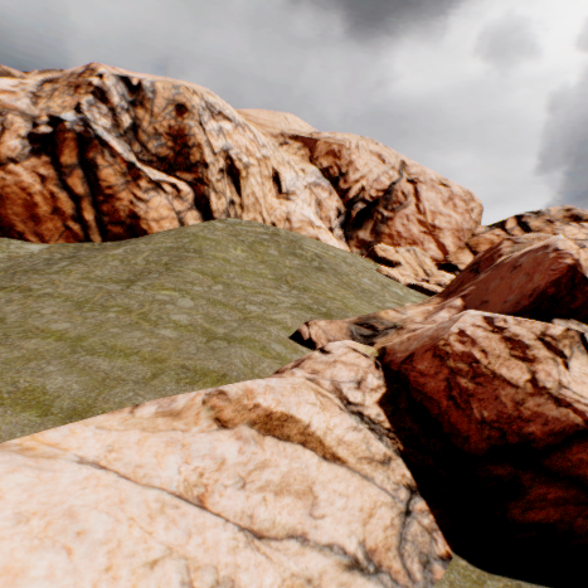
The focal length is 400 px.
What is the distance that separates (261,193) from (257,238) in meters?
11.0

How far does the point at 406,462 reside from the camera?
911 cm

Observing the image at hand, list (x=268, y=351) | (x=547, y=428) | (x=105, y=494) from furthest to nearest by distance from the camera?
(x=268, y=351) > (x=547, y=428) > (x=105, y=494)

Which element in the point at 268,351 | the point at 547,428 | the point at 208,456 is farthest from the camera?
the point at 268,351

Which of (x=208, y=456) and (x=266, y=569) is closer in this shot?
(x=266, y=569)

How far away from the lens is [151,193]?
1223 inches

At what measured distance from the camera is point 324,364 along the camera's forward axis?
1140 cm

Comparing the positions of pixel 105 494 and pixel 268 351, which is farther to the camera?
pixel 268 351

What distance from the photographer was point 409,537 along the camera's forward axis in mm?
7700

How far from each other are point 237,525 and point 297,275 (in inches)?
755

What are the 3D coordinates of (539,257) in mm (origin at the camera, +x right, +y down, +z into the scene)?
(6990, -977, 12258)

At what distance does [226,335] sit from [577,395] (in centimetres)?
1004

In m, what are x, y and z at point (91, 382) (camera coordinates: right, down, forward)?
(-5.31, 2.31, 10.01)

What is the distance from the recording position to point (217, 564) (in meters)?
5.56

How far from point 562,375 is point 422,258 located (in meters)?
37.1

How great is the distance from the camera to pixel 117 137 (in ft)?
103

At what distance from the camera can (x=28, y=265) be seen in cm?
2337

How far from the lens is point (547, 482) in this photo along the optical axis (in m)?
8.20

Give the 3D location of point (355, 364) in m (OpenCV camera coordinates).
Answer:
(1.70, 2.02, 11.33)

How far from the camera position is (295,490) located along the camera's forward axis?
24.4ft

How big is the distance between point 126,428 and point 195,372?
363 centimetres

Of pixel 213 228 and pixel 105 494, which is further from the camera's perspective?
pixel 213 228

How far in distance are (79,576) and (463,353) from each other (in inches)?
345
